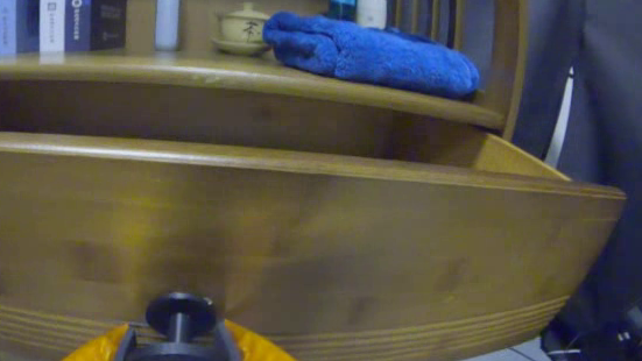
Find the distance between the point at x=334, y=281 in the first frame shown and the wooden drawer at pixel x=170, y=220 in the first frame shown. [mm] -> 79
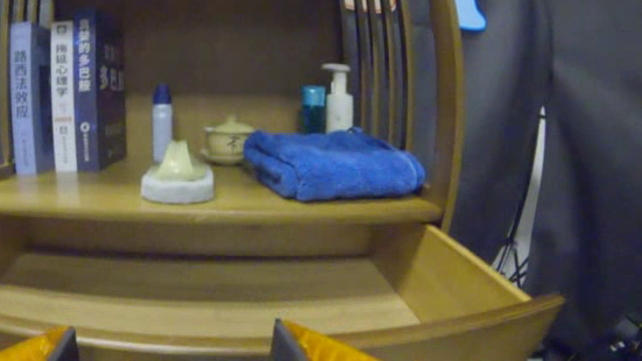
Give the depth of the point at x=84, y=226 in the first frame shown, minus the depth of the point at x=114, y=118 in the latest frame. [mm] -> -411
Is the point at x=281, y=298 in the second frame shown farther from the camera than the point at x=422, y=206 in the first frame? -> Yes.
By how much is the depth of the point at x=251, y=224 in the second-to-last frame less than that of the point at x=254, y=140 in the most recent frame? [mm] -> 359
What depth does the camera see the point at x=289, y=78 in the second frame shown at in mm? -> 684
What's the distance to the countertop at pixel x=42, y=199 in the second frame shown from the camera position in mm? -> 309
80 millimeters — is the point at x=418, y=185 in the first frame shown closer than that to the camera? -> No.
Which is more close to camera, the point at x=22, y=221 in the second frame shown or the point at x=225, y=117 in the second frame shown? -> point at x=22, y=221 in the second frame shown
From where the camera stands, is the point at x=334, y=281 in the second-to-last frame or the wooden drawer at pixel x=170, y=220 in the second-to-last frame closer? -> wooden drawer at pixel x=170, y=220 in the second-to-last frame
